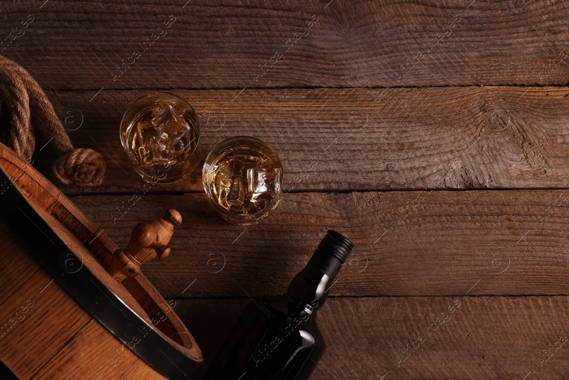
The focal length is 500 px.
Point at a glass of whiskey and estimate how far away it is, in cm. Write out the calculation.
Position in the image: (161, 138)
Edges: (150, 94), (172, 182)
Size in the image = √((172 - 150)² + (182 - 94)²) = 91 px
Actual size ≈ 10.1 cm
Depth = focal length · actual size / size in the image = 500 · 10.1 / 91 = 55.5 cm
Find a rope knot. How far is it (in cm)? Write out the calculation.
Position in the image: (80, 167)
Edges: (53, 168), (106, 167)
Size in the image = √((106 - 53)² + (168 - 167)²) = 53 px
Actual size ≈ 5.7 cm
Depth = focal length · actual size / size in the image = 500 · 5.7 / 53 = 53.8 cm
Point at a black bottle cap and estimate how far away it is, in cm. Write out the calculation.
Position in the image: (331, 253)
Edges: (320, 271), (343, 236)
Size in the image = √((343 - 320)² + (271 - 236)²) = 42 px
Actual size ≈ 4.2 cm
Depth = focal length · actual size / size in the image = 500 · 4.2 / 42 = 50.0 cm
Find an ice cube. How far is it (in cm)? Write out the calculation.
Position in the image: (170, 124)
Edges: (158, 113), (185, 135)
Size in the image = √((185 - 158)² + (135 - 113)²) = 35 px
Actual size ≈ 3.9 cm
Depth = focal length · actual size / size in the image = 500 · 3.9 / 35 = 55.7 cm
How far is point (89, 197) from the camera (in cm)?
57.7
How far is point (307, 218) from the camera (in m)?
0.59
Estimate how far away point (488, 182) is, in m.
0.60
